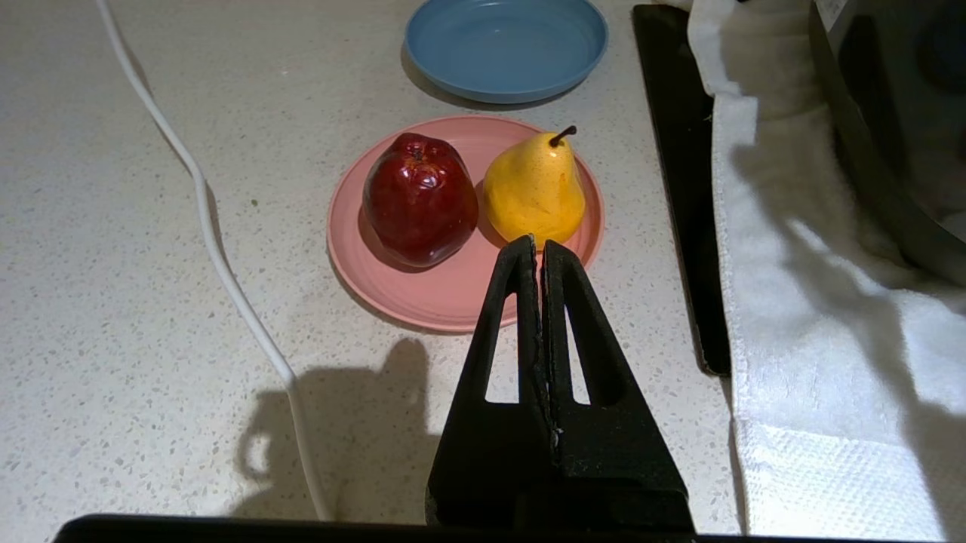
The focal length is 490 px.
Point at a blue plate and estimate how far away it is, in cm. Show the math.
Location: (504, 51)
Edges: (407, 52), (604, 52)
Span in pixels = 604 − 407 = 197 px
True span ≈ 17.4 cm
Distance from the camera = focal length × true span / span in pixels = 490 × 17.4 / 197 = 43.3 cm
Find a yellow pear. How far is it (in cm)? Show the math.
Location: (534, 204)
Edges: (484, 197), (580, 185)
Span in pixels = √((580 − 484)² + (197 − 185)²) = 97 px
True span ≈ 5.8 cm
Distance from the camera = focal length × true span / span in pixels = 490 × 5.8 / 97 = 29.3 cm
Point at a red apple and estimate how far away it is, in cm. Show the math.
Location: (420, 206)
Edges: (390, 146), (452, 254)
Span in pixels = √((452 − 390)² + (254 − 146)²) = 125 px
True span ≈ 7.2 cm
Distance from the camera = focal length × true span / span in pixels = 490 × 7.2 / 125 = 28.2 cm
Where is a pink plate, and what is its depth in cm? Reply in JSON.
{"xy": [431, 296], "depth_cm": 30.3}
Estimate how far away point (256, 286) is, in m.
0.310
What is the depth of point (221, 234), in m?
0.331
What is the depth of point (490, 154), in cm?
37.4
